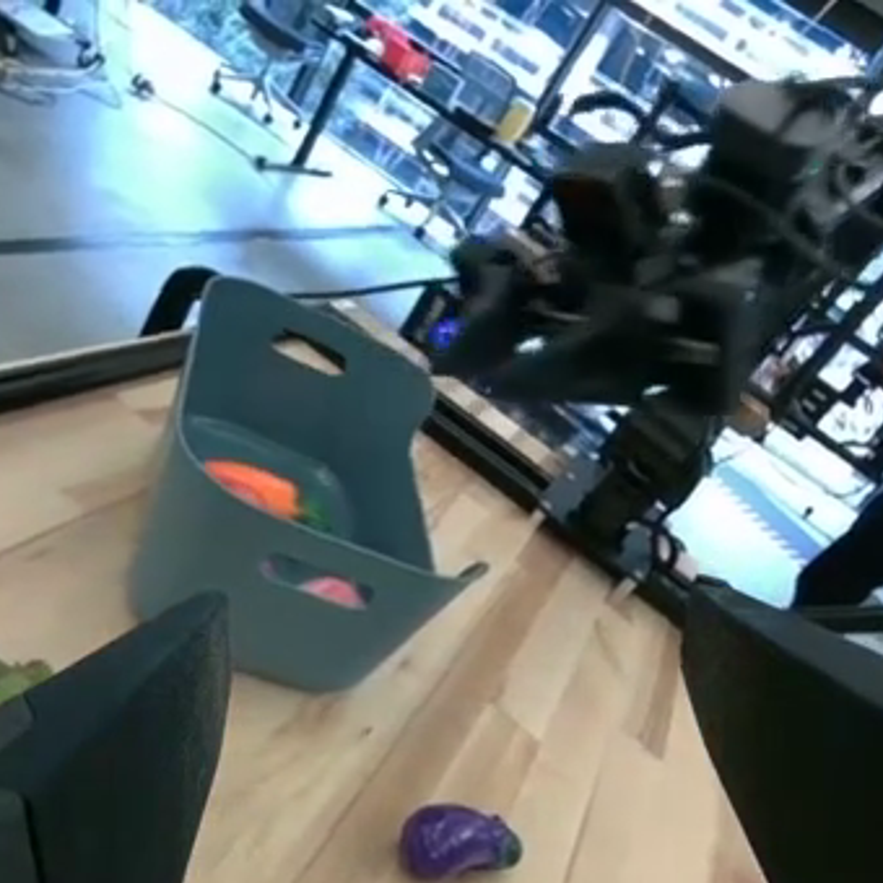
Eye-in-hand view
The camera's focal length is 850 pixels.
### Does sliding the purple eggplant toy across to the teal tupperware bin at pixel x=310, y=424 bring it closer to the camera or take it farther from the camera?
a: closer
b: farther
b

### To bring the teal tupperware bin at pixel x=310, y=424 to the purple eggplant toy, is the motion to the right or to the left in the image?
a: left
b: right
b

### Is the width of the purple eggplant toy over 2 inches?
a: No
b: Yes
a

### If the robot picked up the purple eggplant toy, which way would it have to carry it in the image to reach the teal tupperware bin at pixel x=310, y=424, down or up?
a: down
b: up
b

